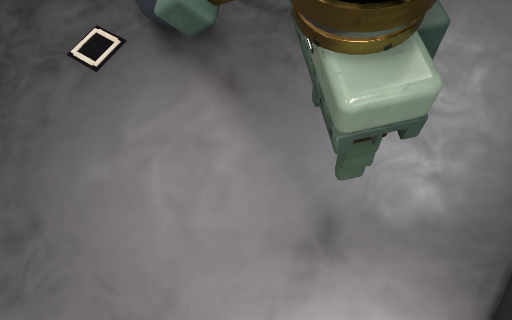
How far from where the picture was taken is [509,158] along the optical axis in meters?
0.411

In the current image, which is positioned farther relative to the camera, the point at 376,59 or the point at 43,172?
the point at 43,172

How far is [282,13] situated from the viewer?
1.795ft

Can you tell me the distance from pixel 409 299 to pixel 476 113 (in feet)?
0.795

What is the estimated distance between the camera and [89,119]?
50.7cm

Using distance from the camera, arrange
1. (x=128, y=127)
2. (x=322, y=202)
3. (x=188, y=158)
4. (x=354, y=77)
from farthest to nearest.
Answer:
(x=128, y=127)
(x=188, y=158)
(x=322, y=202)
(x=354, y=77)

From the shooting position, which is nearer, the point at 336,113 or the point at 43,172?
the point at 336,113

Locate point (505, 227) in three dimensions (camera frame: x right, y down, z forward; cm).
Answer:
(26.6, 7.2, 38.0)

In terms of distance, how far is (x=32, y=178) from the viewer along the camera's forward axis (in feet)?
1.564

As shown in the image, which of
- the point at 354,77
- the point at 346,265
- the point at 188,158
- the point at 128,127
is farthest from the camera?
the point at 128,127

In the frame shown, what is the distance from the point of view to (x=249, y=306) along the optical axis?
1.240 feet

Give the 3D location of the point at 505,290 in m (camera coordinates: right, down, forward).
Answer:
(0.246, 0.129, 0.352)

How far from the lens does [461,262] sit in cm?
37.1

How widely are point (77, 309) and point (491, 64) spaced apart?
0.588m

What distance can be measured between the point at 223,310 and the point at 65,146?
31.1cm

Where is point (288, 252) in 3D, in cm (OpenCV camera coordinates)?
(3.6, 10.3, 39.6)

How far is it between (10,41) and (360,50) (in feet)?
2.119

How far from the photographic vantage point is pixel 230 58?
1.714 feet

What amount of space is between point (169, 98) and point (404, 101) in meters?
0.400

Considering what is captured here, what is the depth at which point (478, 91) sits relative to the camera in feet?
1.481

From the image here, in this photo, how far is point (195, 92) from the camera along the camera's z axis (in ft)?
1.654

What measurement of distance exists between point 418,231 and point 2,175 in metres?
0.533
